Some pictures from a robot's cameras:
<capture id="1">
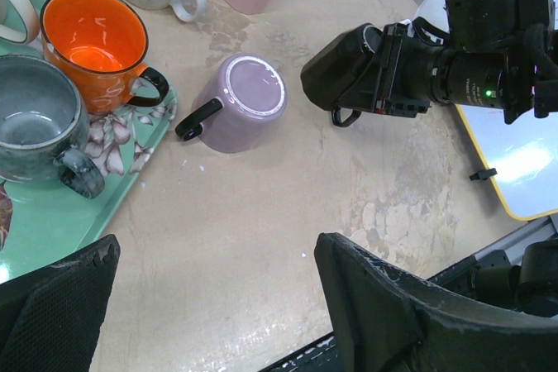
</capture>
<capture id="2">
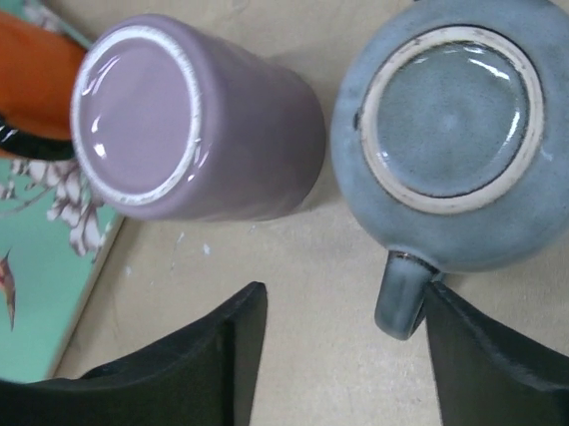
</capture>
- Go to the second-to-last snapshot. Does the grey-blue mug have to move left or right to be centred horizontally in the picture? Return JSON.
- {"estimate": "right"}
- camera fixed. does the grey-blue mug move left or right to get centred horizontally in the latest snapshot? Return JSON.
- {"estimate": "left"}
